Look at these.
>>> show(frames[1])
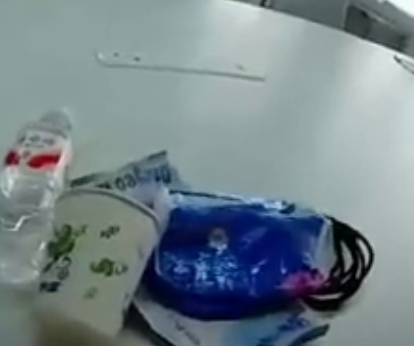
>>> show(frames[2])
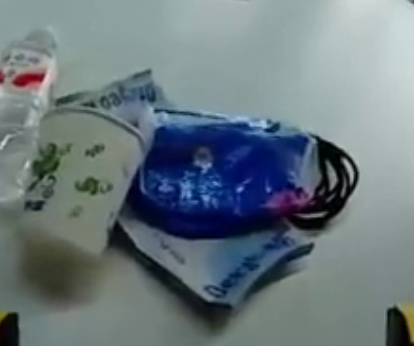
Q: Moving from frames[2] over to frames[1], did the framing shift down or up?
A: up
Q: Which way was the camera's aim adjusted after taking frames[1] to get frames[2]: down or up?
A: down
